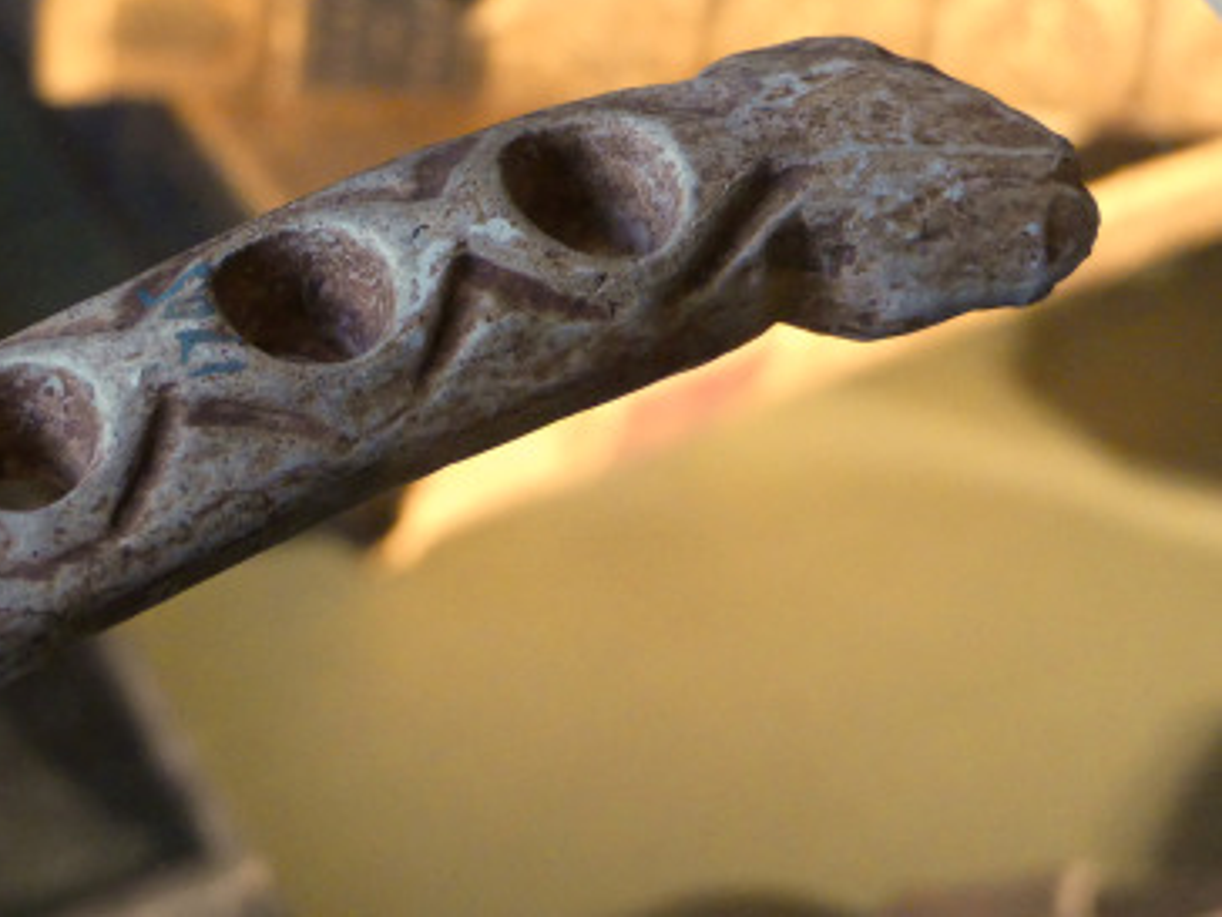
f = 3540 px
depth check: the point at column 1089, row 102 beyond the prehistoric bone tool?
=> Yes
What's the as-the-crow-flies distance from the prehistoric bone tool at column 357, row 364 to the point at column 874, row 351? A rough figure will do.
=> 5 cm
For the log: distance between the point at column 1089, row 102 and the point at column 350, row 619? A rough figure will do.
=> 8 cm
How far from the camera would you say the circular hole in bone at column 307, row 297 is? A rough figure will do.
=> 26 cm
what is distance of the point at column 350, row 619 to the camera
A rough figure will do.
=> 26 cm
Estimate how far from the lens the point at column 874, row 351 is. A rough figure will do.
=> 27 cm
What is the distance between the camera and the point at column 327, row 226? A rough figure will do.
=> 26 cm
